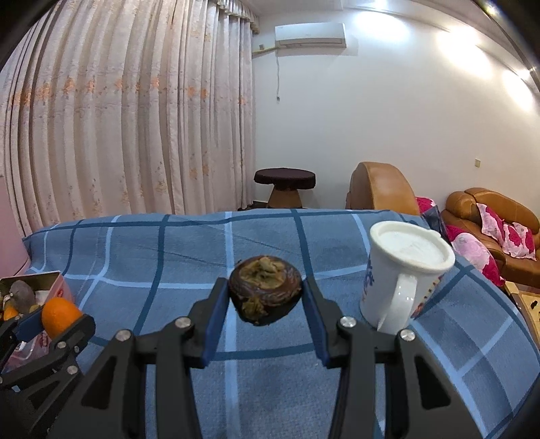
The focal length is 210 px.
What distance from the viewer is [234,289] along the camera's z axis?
0.11 meters

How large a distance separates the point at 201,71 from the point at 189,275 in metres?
1.80

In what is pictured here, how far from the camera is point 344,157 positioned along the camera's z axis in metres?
2.13

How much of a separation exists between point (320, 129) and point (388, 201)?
1526 millimetres

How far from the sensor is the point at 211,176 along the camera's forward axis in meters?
1.84

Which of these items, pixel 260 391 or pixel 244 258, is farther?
pixel 244 258

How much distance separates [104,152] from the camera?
86.4cm

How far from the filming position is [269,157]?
2439mm

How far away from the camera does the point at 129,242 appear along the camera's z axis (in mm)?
280

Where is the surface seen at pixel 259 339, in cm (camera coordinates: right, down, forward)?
(-0.4, 10.6, 18.3)

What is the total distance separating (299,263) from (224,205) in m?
1.92

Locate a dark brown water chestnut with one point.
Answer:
(266, 293)

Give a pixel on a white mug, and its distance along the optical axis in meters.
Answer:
(403, 275), 0.142 meters

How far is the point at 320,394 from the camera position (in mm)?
125

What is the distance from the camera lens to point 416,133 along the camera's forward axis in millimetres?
1628

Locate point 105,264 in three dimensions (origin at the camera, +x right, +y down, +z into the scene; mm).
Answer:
(-259, 54, 264)

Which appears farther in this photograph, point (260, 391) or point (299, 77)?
point (299, 77)

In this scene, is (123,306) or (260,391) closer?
(260,391)

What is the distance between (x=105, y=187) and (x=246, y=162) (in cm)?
166.2
